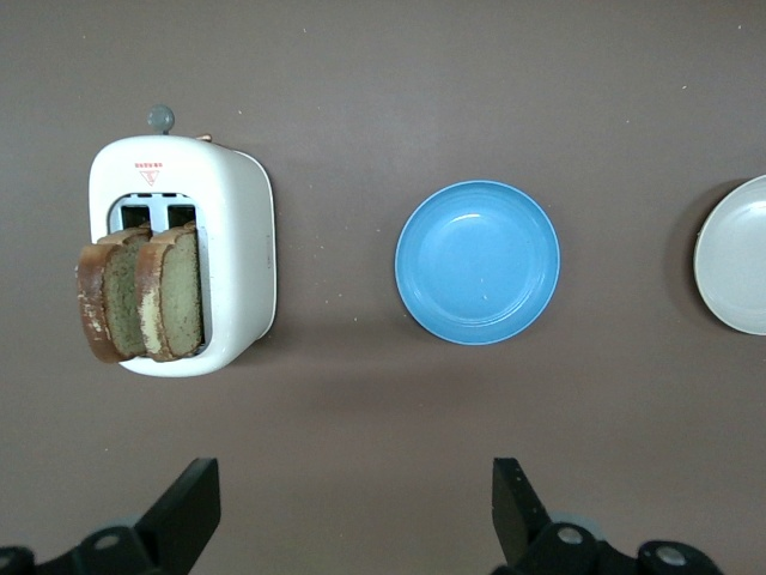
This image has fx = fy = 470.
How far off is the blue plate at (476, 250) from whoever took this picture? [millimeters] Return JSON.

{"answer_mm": 571}

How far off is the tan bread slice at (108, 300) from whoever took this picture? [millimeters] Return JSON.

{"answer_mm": 360}

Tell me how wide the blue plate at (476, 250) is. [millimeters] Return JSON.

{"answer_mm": 198}

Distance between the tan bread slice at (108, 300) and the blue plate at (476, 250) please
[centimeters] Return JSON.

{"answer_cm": 39.5}

